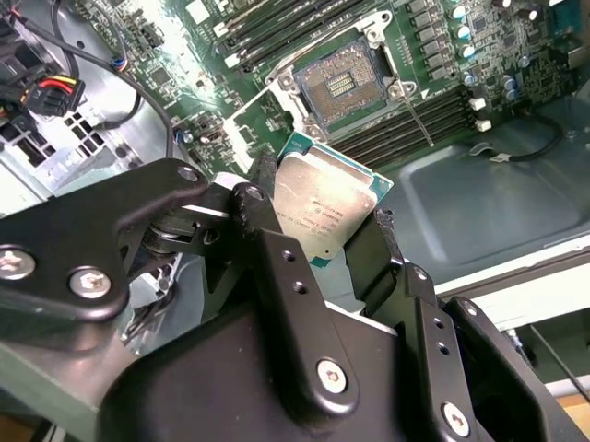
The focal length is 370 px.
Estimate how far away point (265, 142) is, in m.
0.32
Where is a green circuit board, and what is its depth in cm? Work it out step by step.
Location: (187, 45)
Opposite edges: (146, 87), (572, 87)
Apparent size = 572 − 146 = 426 px
True size ≈ 33.5 cm
Depth = focal length × true size ÷ apparent size = 370 × 33.5 ÷ 426 = 29.1 cm
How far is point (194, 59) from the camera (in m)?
0.28
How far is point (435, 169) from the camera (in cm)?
30.8
